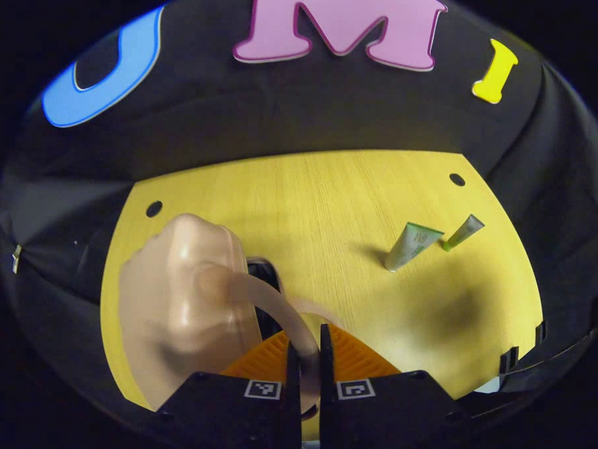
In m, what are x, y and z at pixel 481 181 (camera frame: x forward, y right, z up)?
(0.463, 0.562, 0.158)

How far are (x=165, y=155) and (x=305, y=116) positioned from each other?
334 mm

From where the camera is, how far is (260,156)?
1.622 ft

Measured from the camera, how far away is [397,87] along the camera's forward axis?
291mm

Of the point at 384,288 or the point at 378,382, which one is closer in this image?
the point at 378,382

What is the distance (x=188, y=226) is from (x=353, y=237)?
0.964 feet

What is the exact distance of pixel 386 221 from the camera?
39.6cm

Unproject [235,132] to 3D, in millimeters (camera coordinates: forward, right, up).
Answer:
(385, -133, 215)

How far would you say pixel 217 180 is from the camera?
0.474 m

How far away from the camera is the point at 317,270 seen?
0.351 meters

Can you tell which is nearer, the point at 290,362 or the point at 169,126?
the point at 290,362

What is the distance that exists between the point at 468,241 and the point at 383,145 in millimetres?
340

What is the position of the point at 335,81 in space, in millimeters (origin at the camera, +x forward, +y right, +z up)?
(285, 58, 282)

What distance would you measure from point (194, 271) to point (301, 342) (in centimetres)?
9.9

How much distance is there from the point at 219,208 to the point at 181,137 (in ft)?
0.652

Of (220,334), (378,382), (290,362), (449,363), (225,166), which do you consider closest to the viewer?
(378,382)

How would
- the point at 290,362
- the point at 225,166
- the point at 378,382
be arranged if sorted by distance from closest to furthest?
the point at 378,382
the point at 290,362
the point at 225,166

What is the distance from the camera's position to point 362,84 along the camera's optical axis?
11.37 inches

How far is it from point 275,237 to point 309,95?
30.6cm

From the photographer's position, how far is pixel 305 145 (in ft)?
1.528

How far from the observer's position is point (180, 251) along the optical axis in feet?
0.490

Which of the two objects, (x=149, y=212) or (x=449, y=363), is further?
(x=149, y=212)

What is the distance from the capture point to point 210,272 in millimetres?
147
